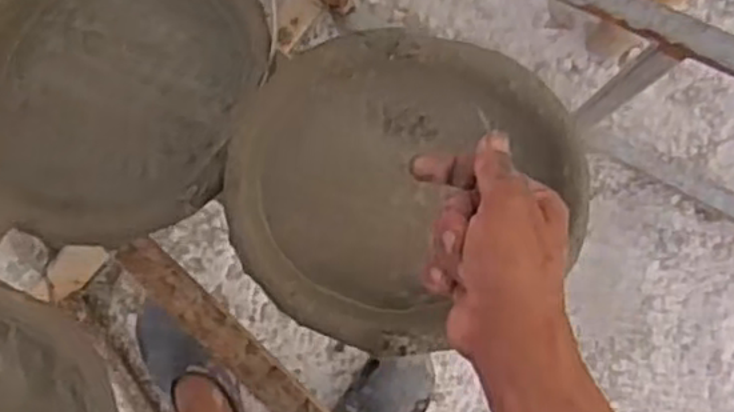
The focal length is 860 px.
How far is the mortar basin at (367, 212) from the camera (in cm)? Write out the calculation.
Opposite edges: (221, 191), (589, 191)
True size ≈ 28.3 cm
Size in pixels = 589 - 221 = 368 px
Depth = focal length × true size / size in pixels = 860 × 28.3 / 368 = 66.1 cm
